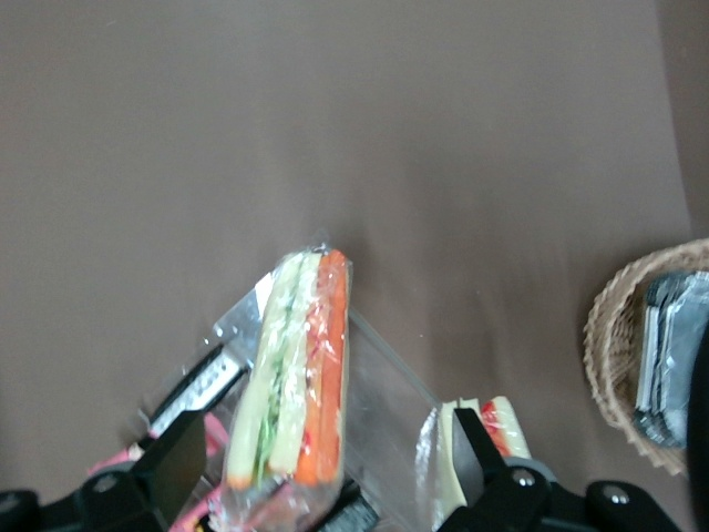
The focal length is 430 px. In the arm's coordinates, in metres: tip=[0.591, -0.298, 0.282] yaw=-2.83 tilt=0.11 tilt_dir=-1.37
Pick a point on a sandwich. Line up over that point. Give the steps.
Sandwich: pixel (291, 377)
Spot straight below the gripper: (341, 361)
Gap right in the image ~ -0.024 m
Gap up in the image ~ -0.004 m
Image right, in the arm's axes = (cos(yaw), sin(yaw)) = (cos(-2.83), sin(-2.83)) = (-0.952, -0.307)
Image up, in the arm's axes = (-sin(yaw), cos(yaw)) = (0.307, -0.952)
Move = gap right * image right + gap up * image up = -0.024 * (-0.952, -0.307) + (-0.004) * (0.307, -0.952) = (0.022, 0.011) m
Target = tip + move = (0.591, -0.298) + (0.022, 0.011) = (0.613, -0.287) m
Distance to move = sqrt(0.022**2 + 0.011**2) = 0.025 m
Lined up already (within 0.02 m)? 0.025 >= 0.02, so no
